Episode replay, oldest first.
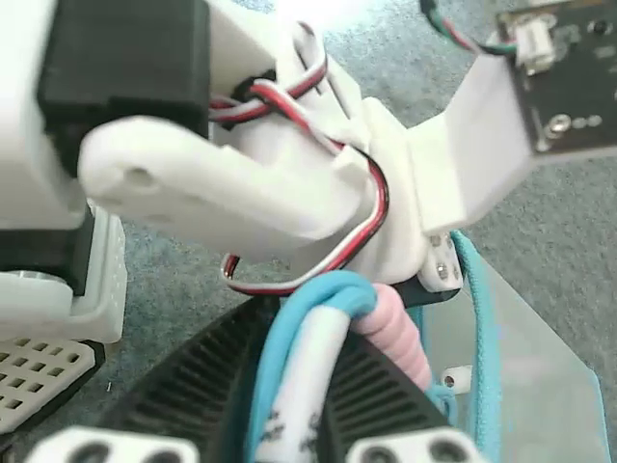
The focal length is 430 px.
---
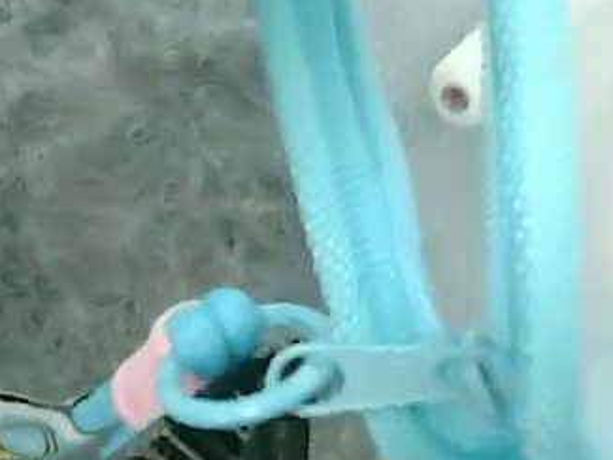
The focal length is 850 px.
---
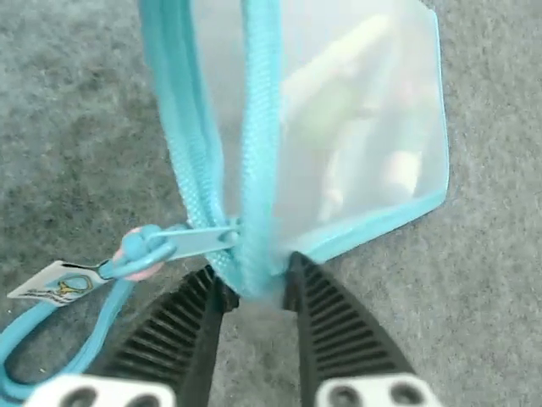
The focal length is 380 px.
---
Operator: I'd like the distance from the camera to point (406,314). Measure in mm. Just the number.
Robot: 234
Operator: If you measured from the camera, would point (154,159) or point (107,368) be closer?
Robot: point (107,368)
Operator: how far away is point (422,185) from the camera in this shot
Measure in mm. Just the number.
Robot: 253
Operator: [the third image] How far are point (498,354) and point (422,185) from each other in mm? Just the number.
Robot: 125
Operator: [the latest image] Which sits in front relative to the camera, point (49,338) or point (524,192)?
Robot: point (49,338)
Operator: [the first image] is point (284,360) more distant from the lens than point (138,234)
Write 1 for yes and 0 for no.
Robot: 0
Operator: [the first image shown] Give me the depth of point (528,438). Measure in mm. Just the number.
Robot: 279
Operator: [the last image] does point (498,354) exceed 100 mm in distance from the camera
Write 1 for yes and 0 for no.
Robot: 1
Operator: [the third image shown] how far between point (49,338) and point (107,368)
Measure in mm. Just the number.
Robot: 115
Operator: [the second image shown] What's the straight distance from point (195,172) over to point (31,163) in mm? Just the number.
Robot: 35
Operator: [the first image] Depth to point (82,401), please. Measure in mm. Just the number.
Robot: 226
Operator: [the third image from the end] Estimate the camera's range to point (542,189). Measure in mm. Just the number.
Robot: 376
